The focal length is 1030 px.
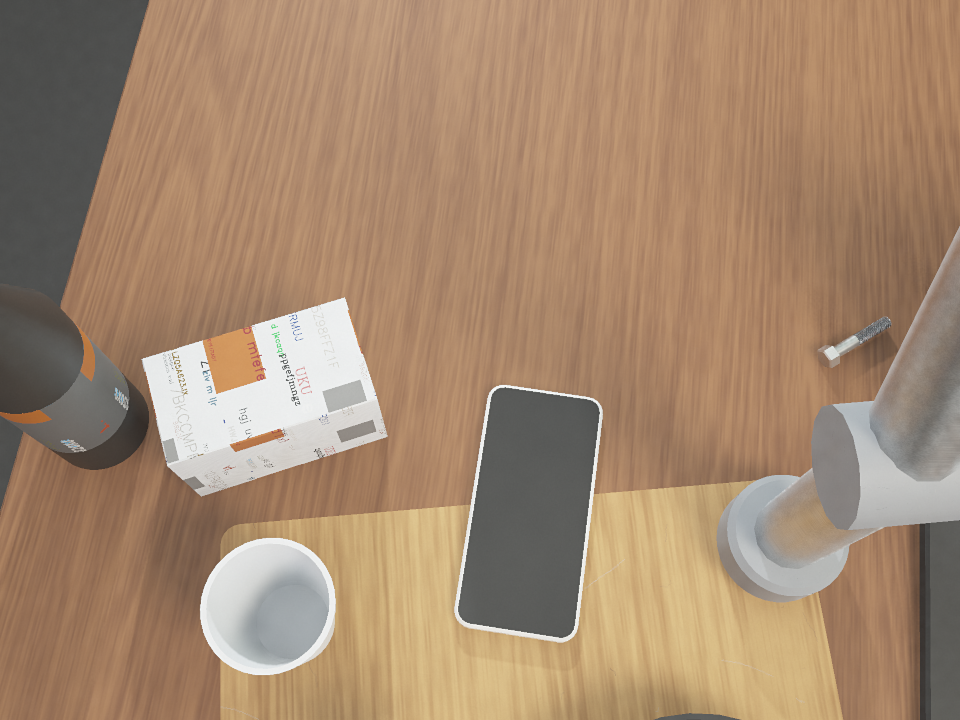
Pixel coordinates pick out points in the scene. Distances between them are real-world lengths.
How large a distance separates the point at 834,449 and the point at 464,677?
0.869 ft

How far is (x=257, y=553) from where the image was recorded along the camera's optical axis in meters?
0.54

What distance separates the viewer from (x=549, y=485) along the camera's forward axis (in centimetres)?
61.8

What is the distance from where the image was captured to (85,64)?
1667mm

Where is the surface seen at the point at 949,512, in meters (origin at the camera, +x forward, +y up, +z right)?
(0.416, -0.062, 0.189)

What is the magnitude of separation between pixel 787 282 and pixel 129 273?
0.43m

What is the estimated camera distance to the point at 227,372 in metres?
0.57

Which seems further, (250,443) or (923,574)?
(923,574)

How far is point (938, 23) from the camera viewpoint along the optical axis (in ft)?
2.45

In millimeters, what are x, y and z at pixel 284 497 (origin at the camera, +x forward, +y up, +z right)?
(623, -83, -118)

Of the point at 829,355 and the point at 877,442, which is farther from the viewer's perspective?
the point at 829,355

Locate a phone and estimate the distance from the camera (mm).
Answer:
[530, 514], 612 mm

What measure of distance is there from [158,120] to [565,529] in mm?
395

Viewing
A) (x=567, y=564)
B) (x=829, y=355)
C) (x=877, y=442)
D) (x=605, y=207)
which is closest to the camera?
(x=877, y=442)

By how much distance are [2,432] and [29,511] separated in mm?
927

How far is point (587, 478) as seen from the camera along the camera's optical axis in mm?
620

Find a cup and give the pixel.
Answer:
(268,607)

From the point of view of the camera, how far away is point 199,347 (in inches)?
22.63

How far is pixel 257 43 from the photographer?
2.415ft
